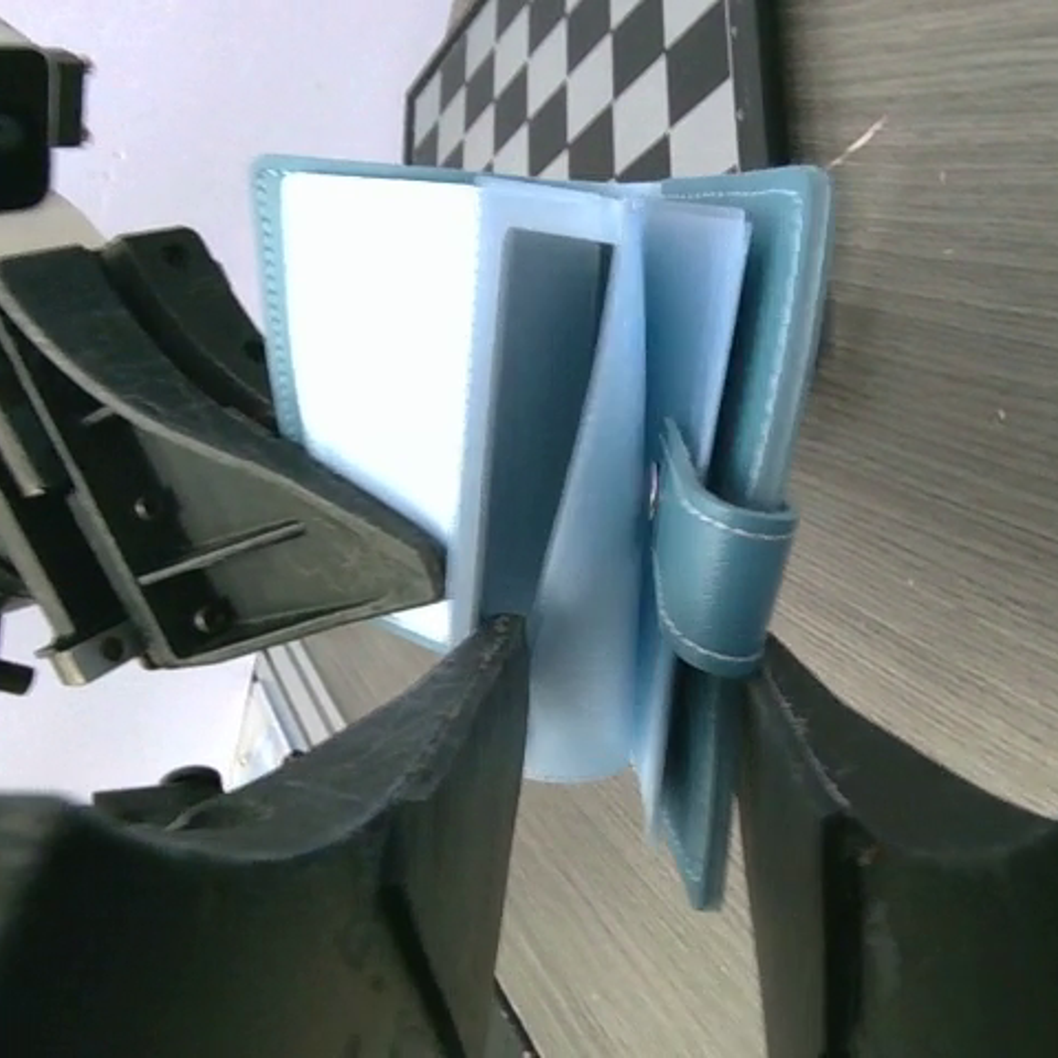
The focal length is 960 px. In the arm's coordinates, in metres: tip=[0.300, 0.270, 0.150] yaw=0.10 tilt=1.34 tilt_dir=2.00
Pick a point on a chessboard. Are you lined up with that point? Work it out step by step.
Chessboard: at (574, 89)
Spot straight below the gripper: (627, 639)
Error right in the image ~ -0.183 m
Error up in the image ~ 0.287 m
Image right, in the arm's axes = (cos(yaw), sin(yaw)) = (cos(0.10), sin(0.10)) = (0.995, 0.100)
Image up, in the arm's axes = (-sin(yaw), cos(yaw)) = (-0.100, 0.995)
Move = error right * image right + error up * image up = -0.183 * (0.995, 0.100) + 0.287 * (-0.100, 0.995) = (-0.211, 0.267) m
Goal = tip + move = (0.300, 0.270) + (-0.211, 0.267) = (0.089, 0.537) m
Length of the move = sqrt((-0.211)**2 + 0.267**2) = 0.340 m
Lined up (within 0.02 m)? 0.340 >= 0.02, so no
